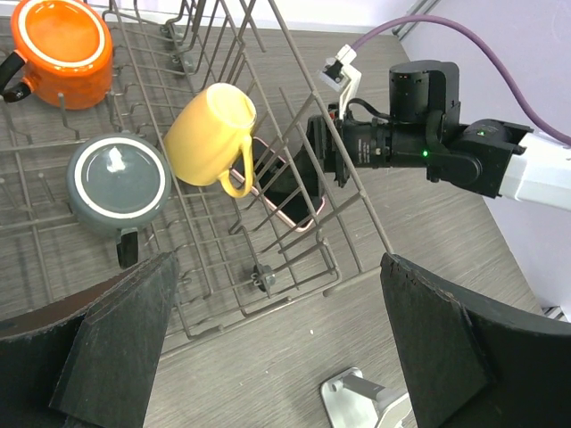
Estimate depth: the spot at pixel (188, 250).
about 43.3 cm
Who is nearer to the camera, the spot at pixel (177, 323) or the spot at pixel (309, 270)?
the spot at pixel (177, 323)
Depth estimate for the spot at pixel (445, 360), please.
about 9.1 cm
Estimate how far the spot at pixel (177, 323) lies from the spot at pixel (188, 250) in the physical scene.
about 8.7 cm
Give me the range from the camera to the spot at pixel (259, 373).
about 41.9 cm
